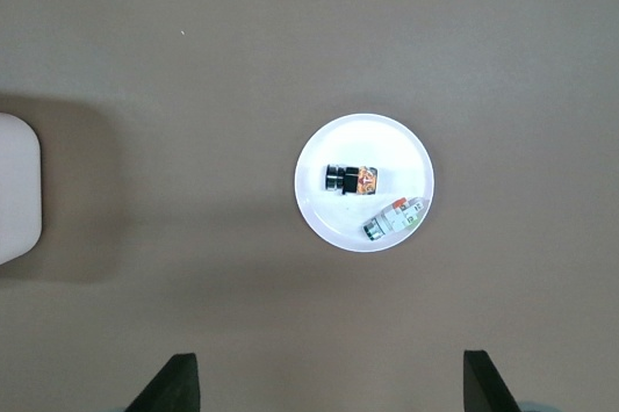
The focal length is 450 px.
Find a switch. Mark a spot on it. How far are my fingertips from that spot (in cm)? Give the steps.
Where the fingertips would meet: at (330, 360), depth ≈ 16.4 cm
Switch: at (395, 218), depth ≈ 58.0 cm
Forward = object depth - fingertip depth = 58.0 - 16.4 = 41.6 cm
Right of the fingertips ≈ 5.6 cm
Down from the fingertips ≈ -3.1 cm
Distance = √(forward² + right² + down²) = √(41.6² + 5.6² + (-3.1)²) = 42.1 cm
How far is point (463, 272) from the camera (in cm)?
62.5
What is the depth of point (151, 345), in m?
0.65
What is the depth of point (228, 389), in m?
0.66
